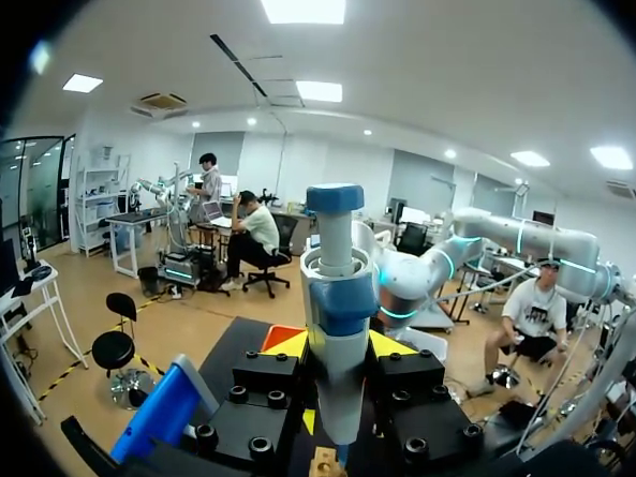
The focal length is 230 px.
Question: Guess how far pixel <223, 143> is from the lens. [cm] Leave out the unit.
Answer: 523.8

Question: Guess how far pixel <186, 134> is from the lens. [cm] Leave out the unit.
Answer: 508.9

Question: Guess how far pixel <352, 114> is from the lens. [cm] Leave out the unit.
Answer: 333.0

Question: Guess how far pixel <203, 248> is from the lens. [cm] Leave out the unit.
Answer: 265.4

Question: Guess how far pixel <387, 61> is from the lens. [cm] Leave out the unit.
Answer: 164.6

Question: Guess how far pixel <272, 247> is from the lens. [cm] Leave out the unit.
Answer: 246.7

